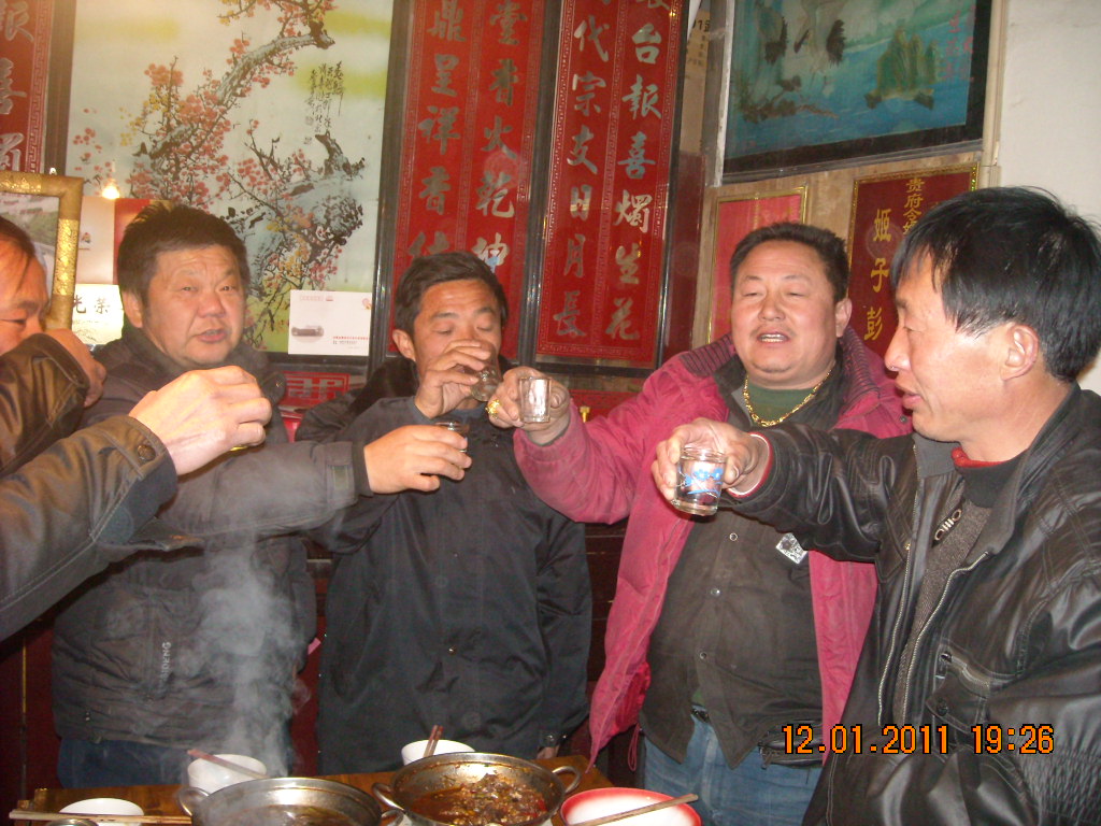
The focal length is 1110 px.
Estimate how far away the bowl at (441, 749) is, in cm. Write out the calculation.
Edges: (402, 760), (471, 747)
Physical size ~ 10.8 cm
Size in pixels = sqrt((471 - 402)**2 + (760 - 747)**2) = 70 px
Distance from the camera = focal length * physical size / size in pixels = 1110 * 10.8 / 70 = 171.3 cm
